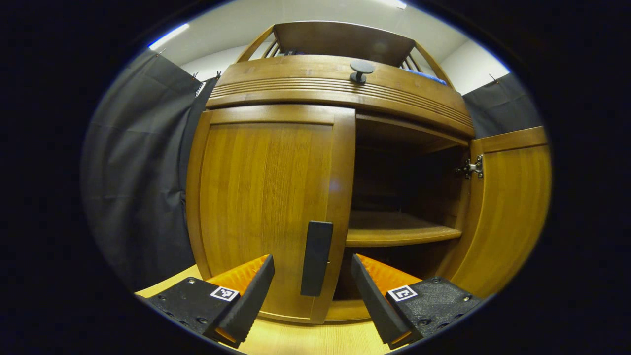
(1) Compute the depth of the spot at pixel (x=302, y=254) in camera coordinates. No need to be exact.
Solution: 218 mm from the camera.
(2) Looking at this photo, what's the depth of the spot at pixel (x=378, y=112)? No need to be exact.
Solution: The spot at pixel (x=378, y=112) sits about 227 mm away.
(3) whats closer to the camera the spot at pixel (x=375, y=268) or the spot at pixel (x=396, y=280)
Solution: It's the spot at pixel (x=396, y=280).
